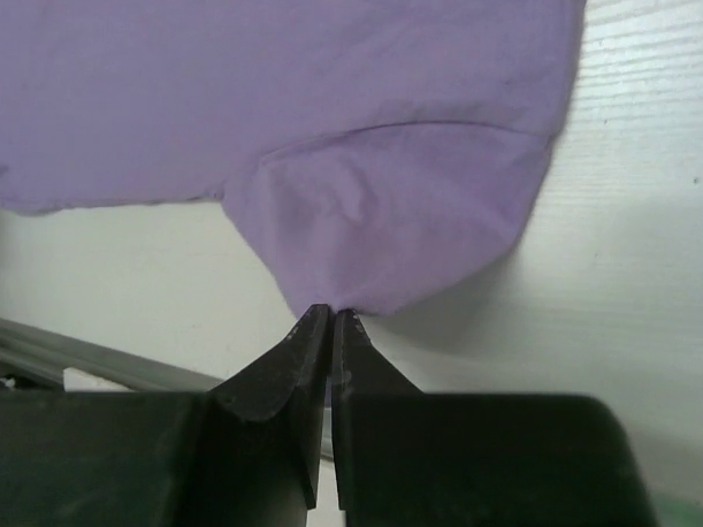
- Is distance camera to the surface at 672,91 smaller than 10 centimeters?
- No
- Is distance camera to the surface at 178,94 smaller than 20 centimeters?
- No
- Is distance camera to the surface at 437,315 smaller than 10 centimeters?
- No
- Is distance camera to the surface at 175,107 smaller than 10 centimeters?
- No
